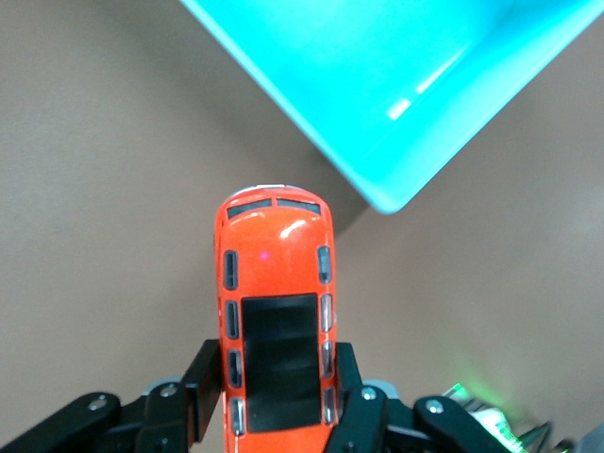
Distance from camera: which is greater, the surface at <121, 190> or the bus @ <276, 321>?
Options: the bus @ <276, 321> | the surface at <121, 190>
the surface at <121, 190>
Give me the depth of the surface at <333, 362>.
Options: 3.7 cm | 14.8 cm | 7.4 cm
14.8 cm
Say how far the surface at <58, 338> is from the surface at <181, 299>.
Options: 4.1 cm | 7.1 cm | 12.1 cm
12.1 cm
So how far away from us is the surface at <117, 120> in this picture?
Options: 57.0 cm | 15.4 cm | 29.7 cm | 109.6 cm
29.7 cm
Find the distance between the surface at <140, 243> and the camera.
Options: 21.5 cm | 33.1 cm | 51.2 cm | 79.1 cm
33.1 cm
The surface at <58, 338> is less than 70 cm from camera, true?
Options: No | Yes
Yes
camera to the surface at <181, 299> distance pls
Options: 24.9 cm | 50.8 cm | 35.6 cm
35.6 cm
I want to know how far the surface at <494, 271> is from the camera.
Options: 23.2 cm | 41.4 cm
41.4 cm
